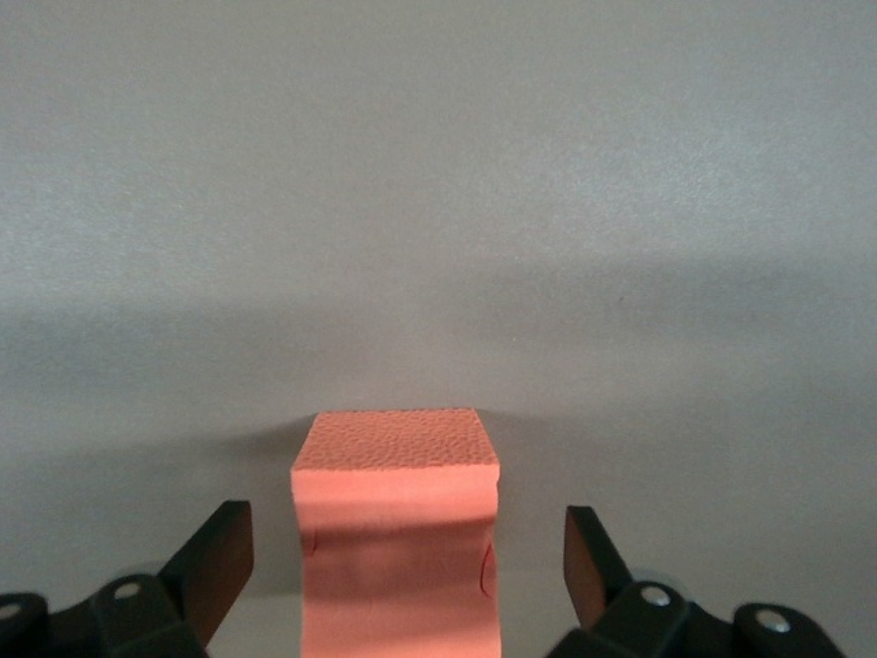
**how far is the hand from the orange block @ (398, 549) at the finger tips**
0.8 inches

